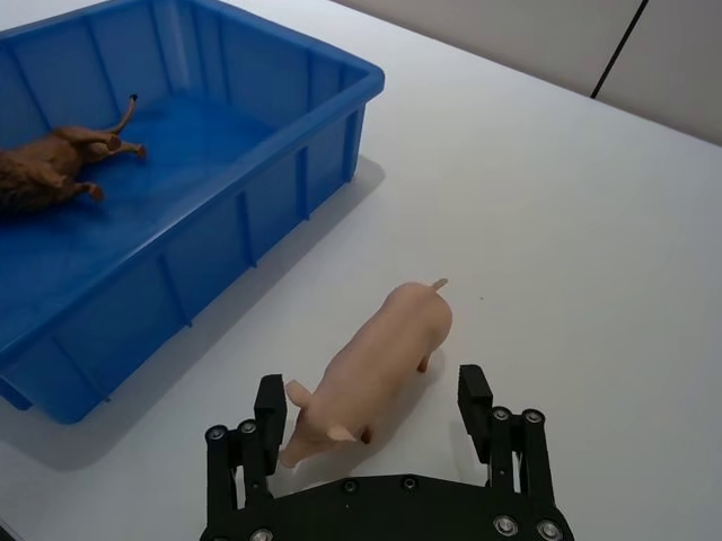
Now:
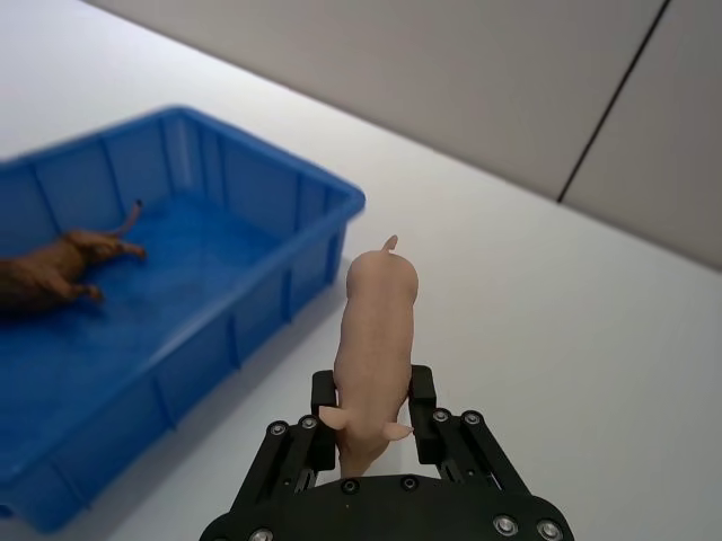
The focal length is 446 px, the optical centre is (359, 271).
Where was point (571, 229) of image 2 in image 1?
[607, 125]
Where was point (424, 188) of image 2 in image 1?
[445, 85]
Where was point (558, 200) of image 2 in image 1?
[592, 96]
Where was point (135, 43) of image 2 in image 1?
out of view
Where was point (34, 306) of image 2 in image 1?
[29, 203]
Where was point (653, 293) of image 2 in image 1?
[698, 188]
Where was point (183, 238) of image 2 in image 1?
[185, 137]
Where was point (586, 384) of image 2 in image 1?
[625, 279]
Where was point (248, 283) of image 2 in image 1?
[259, 160]
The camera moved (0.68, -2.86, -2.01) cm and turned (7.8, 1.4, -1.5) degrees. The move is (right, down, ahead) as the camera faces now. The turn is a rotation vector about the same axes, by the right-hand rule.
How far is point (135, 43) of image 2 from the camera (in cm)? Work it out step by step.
In image 1: out of view, so can't triangulate
Depth: about 59.3 cm
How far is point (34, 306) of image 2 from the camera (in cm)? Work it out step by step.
In image 1: (29, 203)
Lens distortion: small
Corrected for the turn = (29, 203) rotated by (-7.8, -1.4, 1.5) degrees = (17, 255)
Disparity in y = 255 - 306 = -51 px
Pixels from centre = 255 - 271 = -16 px
Depth = (focal length * move down - pixels from centre * move ahead) / disparity = (446 * (-2.86) - (-16) * (-2.01)) / (-51) = (-1275.56 - 32.16) / (-51) = -1307.72 / (-51) = 25.6 cm
